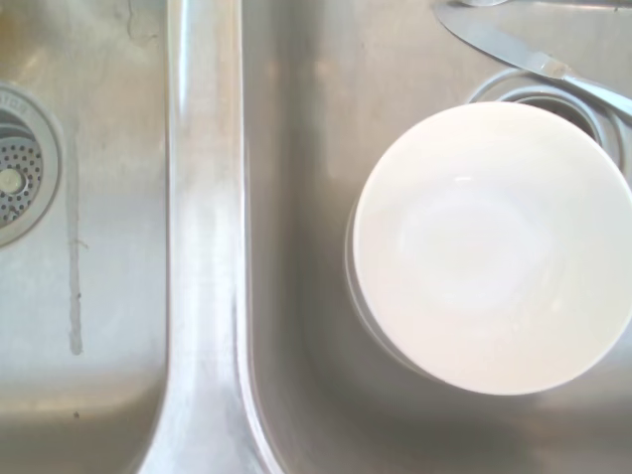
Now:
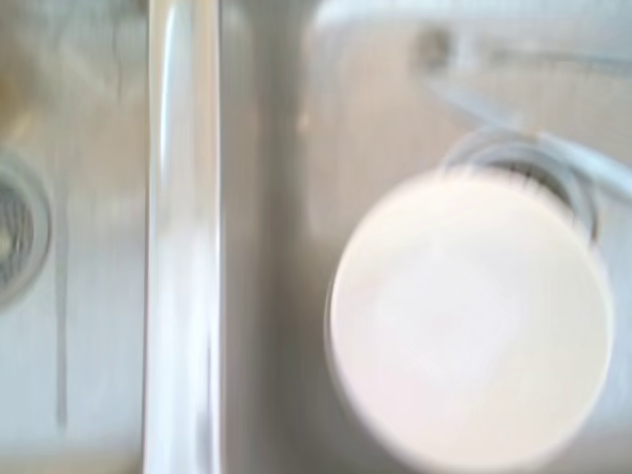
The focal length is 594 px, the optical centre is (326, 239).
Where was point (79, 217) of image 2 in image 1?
[90, 154]
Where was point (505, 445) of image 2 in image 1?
[526, 382]
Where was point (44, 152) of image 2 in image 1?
[53, 87]
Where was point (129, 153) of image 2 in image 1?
[140, 89]
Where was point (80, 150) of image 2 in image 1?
[90, 86]
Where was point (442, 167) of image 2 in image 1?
[465, 105]
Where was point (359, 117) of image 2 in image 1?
[377, 55]
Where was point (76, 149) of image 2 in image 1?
[85, 85]
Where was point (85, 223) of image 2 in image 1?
[96, 161]
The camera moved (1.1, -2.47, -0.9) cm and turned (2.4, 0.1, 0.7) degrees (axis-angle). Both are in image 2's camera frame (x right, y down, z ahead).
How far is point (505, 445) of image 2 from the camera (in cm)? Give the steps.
In image 1: (526, 382)
Lens distortion: small
Corrected for the turn = (526, 382) rotated by (-2.4, -0.1, -0.7) degrees = (529, 406)
Shift in y = 406 − 445 = -39 px
Pixels from centre = 406 − 239 = 167 px
Depth = (focal length × move down − pixels from centre × move ahead) / shift = (594 × (-2.47) − 167 × (-0.9)) / (-39) = (-1467.18 − (-150.3)) / (-39) = -1316.88 / (-39) = 33.8 cm
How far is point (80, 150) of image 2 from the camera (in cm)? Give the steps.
In image 1: (90, 86)
Lens distortion: small
Corrected for the turn = (90, 86) rotated by (-2.4, -0.1, -0.7) degrees = (89, 115)
Shift in y = 115 − 150 = -35 px
Pixels from centre = 115 − 239 = -124 px
Depth = (focal length × move down − pixels from centre × move ahead) / shift = (594 × (-2.47) − (-124) × (-0.9)) / (-35) = (-1467.18 − 111.6) / (-35) = -1578.78 / (-35) = 45.1 cm
